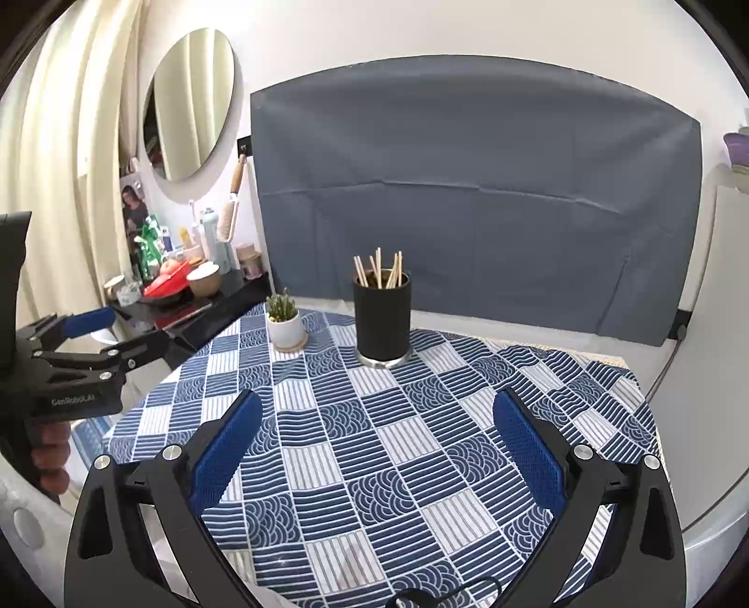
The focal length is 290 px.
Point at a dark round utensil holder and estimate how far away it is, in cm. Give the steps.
Position in the image: (383, 311)
Edges: (355, 319), (409, 319)
Span in pixels = 409 − 355 = 54 px
Real span ≈ 9.7 cm
Distance = focal length × real span ÷ span in pixels = 290 × 9.7 ÷ 54 = 52.1 cm
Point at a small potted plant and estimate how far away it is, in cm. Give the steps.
Position in the image: (287, 334)
Edges: (274, 295), (293, 351)
Span in pixels = √((293 − 274)² + (351 − 295)²) = 59 px
Real span ≈ 12.3 cm
Distance = focal length × real span ÷ span in pixels = 290 × 12.3 ÷ 59 = 60.5 cm
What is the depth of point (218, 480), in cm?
7.1
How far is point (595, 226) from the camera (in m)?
0.444
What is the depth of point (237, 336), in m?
0.647
